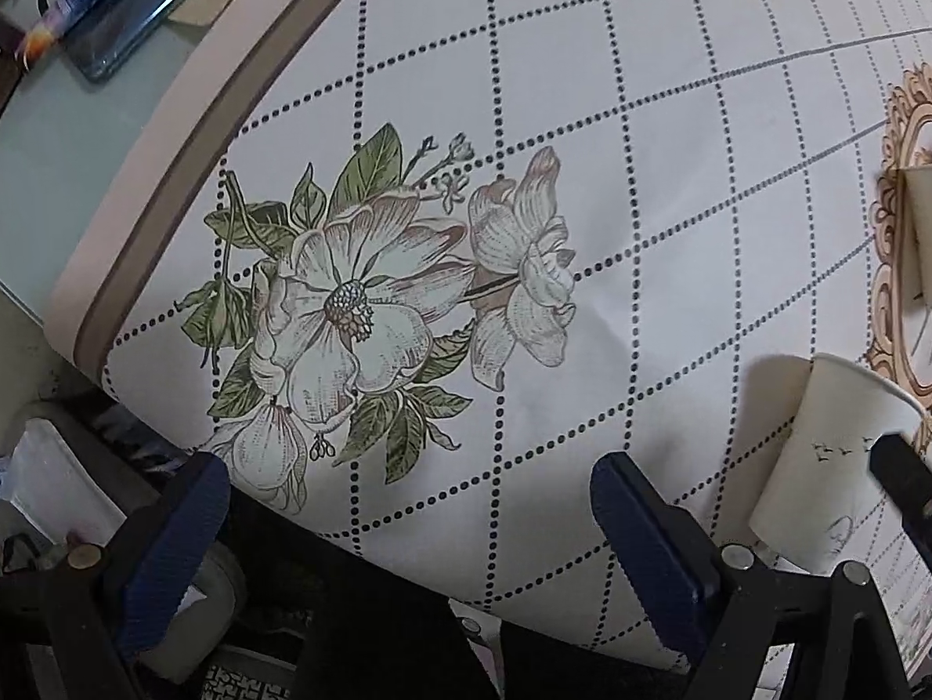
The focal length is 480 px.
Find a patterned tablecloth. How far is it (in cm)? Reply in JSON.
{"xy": [640, 117], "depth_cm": 17.9}
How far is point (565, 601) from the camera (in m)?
0.183
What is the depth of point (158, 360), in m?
0.184
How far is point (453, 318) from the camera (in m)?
0.183
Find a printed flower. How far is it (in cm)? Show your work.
Location: (358, 305)
Endpoints: (288, 401), (417, 220)
Size in pixels = √((417 − 288)² + (401 − 220)²) = 222 px
Real size ≈ 8.7 cm
Depth = focal length × real size / size in pixels = 480 × 8.7 / 222 = 18.8 cm
